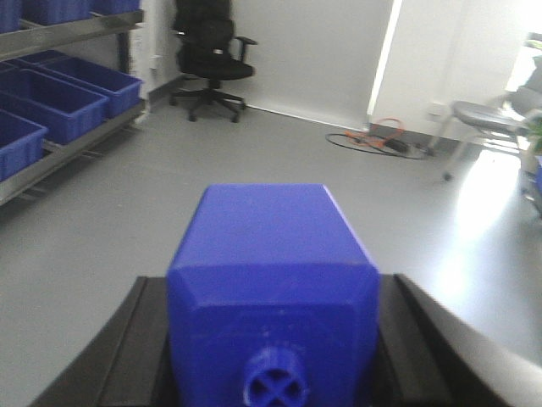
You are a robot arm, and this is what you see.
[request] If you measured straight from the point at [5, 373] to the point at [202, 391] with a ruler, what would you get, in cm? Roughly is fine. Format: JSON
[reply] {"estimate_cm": 146}
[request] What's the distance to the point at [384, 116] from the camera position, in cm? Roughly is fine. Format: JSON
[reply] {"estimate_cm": 328}
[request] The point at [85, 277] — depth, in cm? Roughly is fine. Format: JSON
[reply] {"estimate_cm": 161}
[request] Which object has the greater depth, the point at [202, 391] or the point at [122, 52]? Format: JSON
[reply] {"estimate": "point at [122, 52]"}
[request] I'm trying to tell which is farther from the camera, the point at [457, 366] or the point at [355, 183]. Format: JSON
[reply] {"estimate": "point at [355, 183]"}
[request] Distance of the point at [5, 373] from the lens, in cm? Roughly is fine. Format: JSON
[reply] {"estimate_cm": 123}
